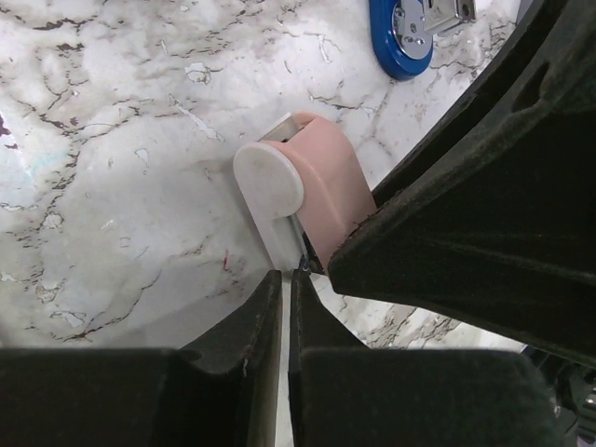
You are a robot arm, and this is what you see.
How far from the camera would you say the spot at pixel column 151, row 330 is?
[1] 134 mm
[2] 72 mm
[1]
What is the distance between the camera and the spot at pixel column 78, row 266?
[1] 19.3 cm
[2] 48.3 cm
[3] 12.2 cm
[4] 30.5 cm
[3]
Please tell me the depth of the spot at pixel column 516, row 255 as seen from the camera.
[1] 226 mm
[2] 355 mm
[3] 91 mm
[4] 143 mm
[3]
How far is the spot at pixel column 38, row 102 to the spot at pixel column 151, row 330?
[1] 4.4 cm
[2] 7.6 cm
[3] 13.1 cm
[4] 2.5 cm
[2]
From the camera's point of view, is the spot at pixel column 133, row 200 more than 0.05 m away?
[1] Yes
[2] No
[1]
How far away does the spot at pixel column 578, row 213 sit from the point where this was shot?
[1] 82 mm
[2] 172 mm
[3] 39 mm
[1]
